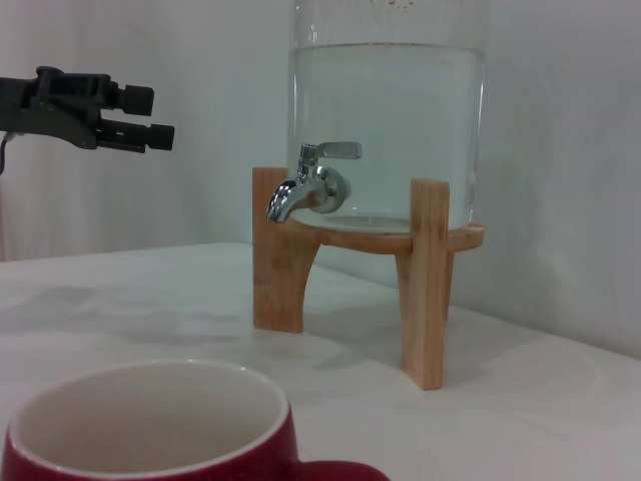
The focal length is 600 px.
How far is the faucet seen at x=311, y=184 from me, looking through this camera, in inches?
16.7
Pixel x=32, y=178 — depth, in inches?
54.0
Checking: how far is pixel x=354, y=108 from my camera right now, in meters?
0.424
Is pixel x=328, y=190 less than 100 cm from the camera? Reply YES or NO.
YES
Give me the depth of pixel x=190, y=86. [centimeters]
92.1
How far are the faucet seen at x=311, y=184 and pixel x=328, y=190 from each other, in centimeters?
1.4
